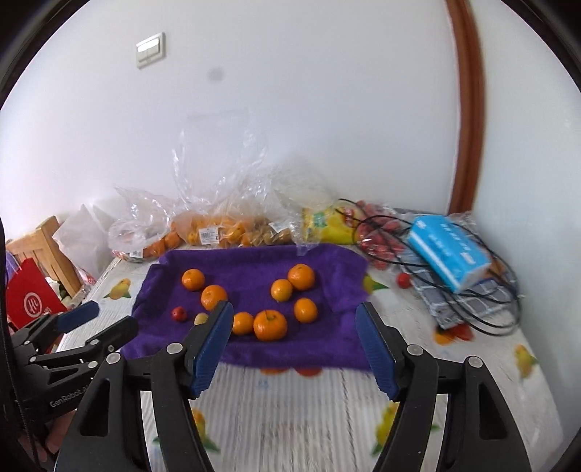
**Question:** Estimate the camera's range to the stemmed orange seen at 269,325. Measure in centimeters. Round it.
**Answer:** 27 cm.

**Question:** Under 20 cm from the camera, pixel 377,159?
**Answer:** No.

**Question:** How much further away from here is pixel 320,204 than pixel 337,355? Measure in centimeters. Round it.
**Answer:** 14 cm.

